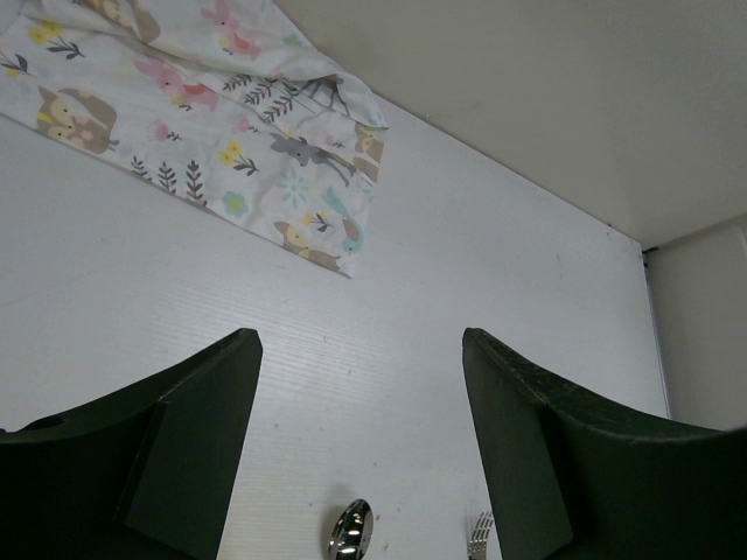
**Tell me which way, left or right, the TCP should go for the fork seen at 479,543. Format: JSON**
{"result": "right"}

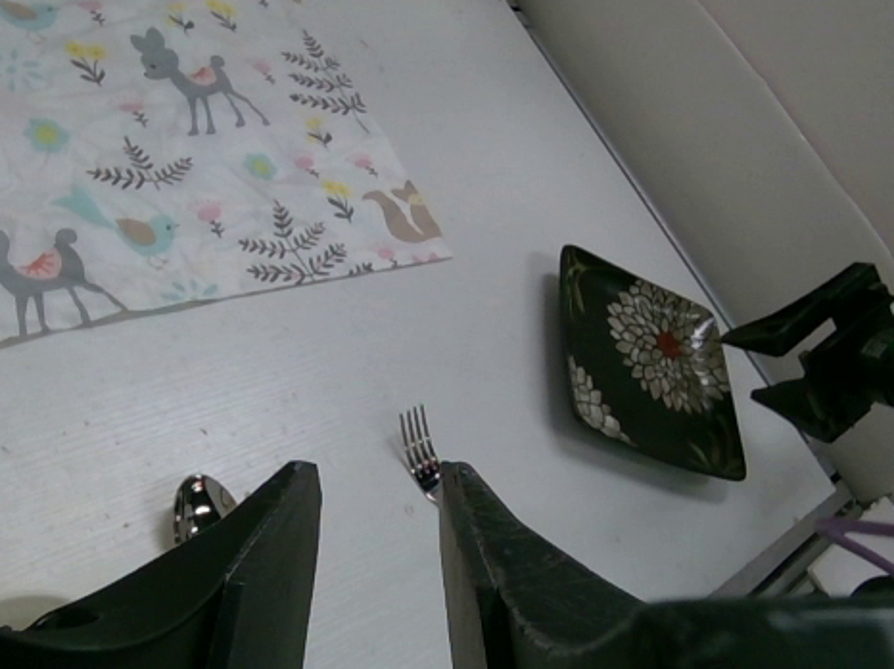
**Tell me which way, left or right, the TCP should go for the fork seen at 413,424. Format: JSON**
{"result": "right"}

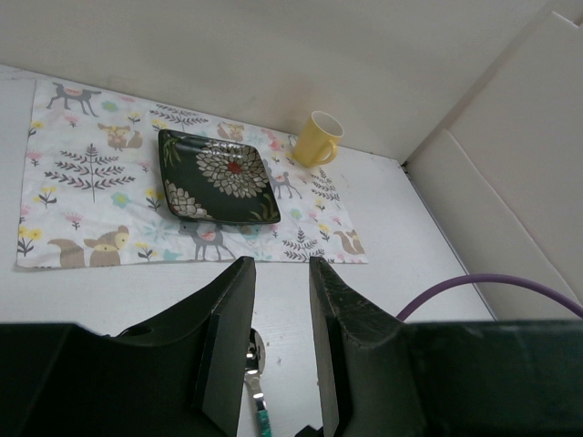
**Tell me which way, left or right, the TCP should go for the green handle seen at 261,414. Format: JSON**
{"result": "left"}

